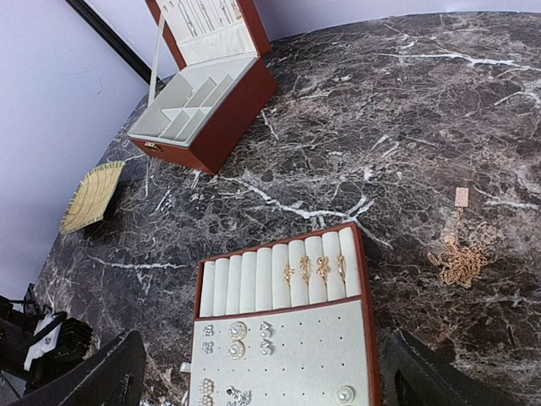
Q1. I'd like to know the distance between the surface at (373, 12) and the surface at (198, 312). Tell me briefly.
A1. Somewhere around 0.528 m.

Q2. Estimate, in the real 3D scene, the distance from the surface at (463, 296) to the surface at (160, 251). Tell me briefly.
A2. 0.337 m or so.

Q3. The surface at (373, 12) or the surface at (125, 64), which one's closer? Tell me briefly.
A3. The surface at (373, 12), it seems.

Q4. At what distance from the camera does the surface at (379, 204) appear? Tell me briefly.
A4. Roughly 0.238 m.

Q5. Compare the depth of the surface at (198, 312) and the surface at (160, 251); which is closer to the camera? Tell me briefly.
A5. The surface at (198, 312), it seems.

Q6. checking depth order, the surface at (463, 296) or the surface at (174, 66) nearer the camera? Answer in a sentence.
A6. The surface at (463, 296) is closer to the camera.

